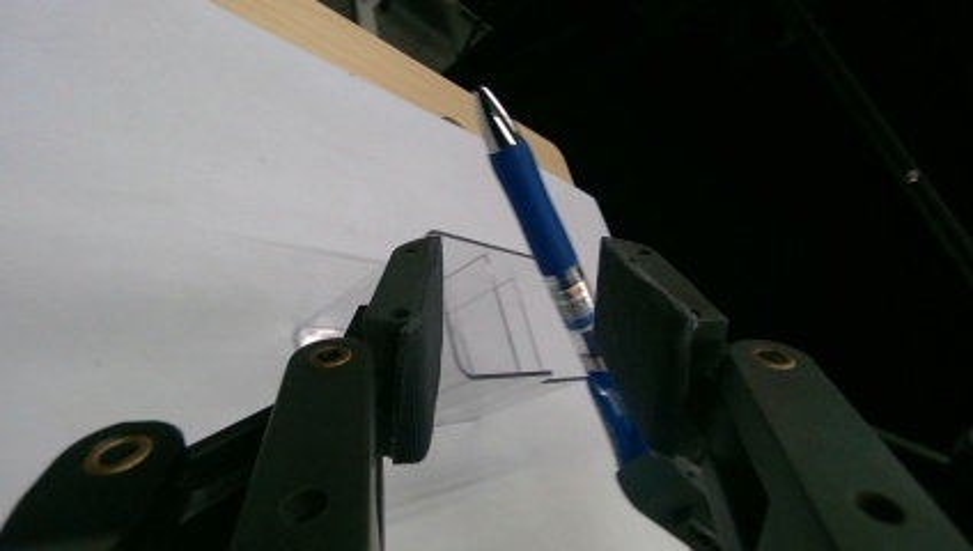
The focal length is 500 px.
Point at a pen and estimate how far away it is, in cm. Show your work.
Position in the image: (512, 157)
Opposite edges: (545, 279), (579, 265)
Size in pixels = √((579 − 545)² + (279 − 265)²) = 37 px
Real size ≈ 1.1 cm
Depth = focal length × real size ÷ size in pixels = 500 × 1.1 ÷ 37 = 14.9 cm
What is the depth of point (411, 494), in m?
0.261
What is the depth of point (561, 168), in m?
0.678
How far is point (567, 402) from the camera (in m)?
0.411
